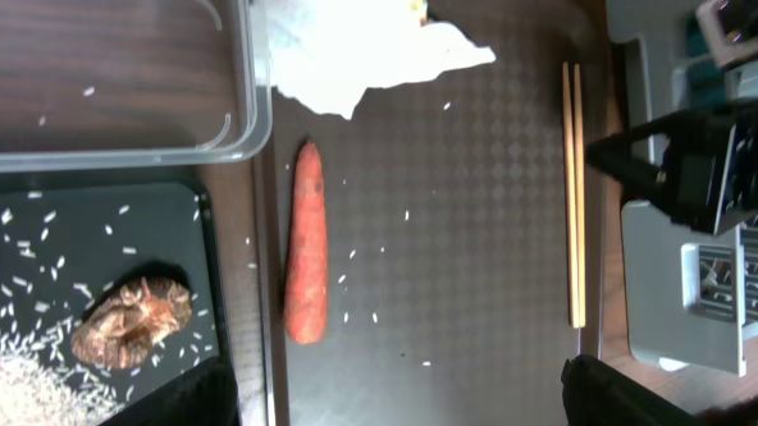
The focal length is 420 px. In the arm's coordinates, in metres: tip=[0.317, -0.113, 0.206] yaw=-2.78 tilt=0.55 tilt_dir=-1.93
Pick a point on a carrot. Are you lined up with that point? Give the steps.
Carrot: pixel (305, 288)
Going straight down, the gripper lands at: (290, 266)
Gap right in the picture ~ 0.008 m
Gap up in the picture ~ -0.015 m
Picture right, in the arm's axes = (cos(yaw), sin(yaw)) = (cos(-2.78), sin(-2.78)) = (-0.935, -0.354)
Picture up, in the arm's axes = (-sin(yaw), cos(yaw)) = (0.354, -0.935)
Move = gap right * picture right + gap up * picture up = 0.008 * (-0.935, -0.354) + (-0.015) * (0.354, -0.935) = (-0.013, 0.011) m
Target = tip + move = (0.317, -0.113) + (-0.013, 0.011) = (0.304, -0.102) m
Distance to move = sqrt((-0.013)**2 + 0.011**2) = 0.017 m
Lined up (within 0.02 m)? 0.017 < 0.02, so yes
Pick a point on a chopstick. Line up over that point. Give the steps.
Chopstick: pixel (575, 317)
Going straight down, the gripper lands at: (290, 266)
Gap right in the picture ~ 0.265 m
Gap up in the picture ~ -0.062 m
Picture right, in the arm's axes = (cos(yaw), sin(yaw)) = (cos(-2.78), sin(-2.78)) = (-0.935, -0.354)
Picture up, in the arm's axes = (-sin(yaw), cos(yaw)) = (0.354, -0.935)
Move = gap right * picture right + gap up * picture up = 0.265 * (-0.935, -0.354) + (-0.062) * (0.354, -0.935) = (-0.270, -0.036) m
Target = tip + move = (0.317, -0.113) + (-0.270, -0.036) = (0.047, -0.149) m
Distance to move = sqrt((-0.270)**2 + (-0.036)**2) = 0.272 m
Lined up to begin with (within 0.02 m)? 0.272 >= 0.02, so no
